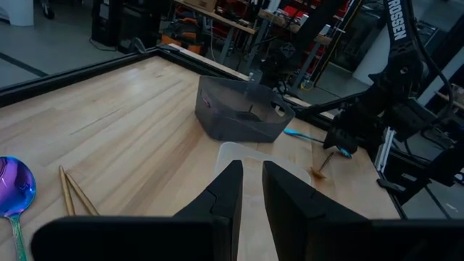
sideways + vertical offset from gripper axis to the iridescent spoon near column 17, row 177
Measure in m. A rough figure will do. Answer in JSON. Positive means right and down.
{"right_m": -0.24, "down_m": 0.07}
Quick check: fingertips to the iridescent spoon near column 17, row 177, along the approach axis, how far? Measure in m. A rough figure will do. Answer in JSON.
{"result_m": 0.12}
